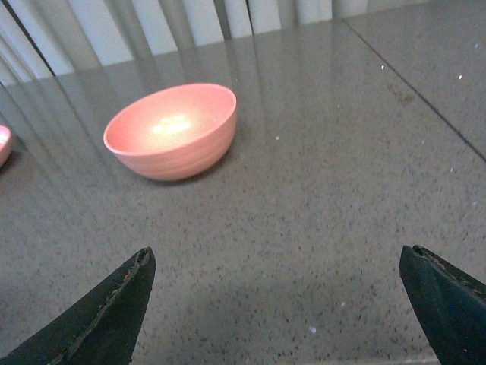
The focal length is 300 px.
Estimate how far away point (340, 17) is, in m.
0.656
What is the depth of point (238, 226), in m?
0.249
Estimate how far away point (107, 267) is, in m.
0.242
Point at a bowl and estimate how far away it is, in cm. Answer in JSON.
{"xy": [169, 136], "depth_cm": 36.0}
